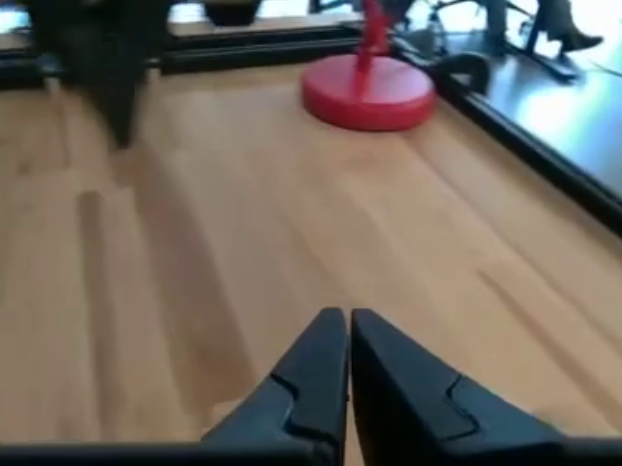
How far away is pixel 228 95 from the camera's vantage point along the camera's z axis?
0.600 meters

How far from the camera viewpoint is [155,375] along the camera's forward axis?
1.009 ft

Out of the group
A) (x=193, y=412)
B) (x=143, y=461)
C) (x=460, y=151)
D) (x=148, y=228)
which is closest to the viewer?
(x=143, y=461)

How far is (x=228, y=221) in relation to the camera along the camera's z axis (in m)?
0.425

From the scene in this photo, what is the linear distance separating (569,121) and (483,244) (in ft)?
8.009

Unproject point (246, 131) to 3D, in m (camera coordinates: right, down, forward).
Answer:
(-0.065, -0.101, 0.538)

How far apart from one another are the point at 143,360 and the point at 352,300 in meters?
0.140

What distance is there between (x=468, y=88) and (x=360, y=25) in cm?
21.4

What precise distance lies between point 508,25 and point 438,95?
2976mm

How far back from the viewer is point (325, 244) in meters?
0.409

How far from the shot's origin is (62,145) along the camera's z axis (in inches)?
19.55

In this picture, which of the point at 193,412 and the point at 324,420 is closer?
the point at 324,420

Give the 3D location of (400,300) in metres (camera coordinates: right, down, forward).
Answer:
(0.061, 0.046, 0.369)

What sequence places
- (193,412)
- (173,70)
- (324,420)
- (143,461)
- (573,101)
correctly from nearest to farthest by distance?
(143,461) → (324,420) → (193,412) → (173,70) → (573,101)

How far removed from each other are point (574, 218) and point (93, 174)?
41.4 cm

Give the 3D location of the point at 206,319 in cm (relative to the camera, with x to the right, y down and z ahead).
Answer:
(-6.7, 5.5, 34.3)

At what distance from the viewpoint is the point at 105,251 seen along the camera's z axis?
0.387m

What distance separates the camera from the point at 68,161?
475 mm

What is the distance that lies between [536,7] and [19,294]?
344.4 cm

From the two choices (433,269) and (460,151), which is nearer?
(433,269)

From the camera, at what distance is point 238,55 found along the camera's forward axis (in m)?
0.661

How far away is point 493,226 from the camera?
17.44 inches

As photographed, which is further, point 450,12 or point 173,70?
point 450,12
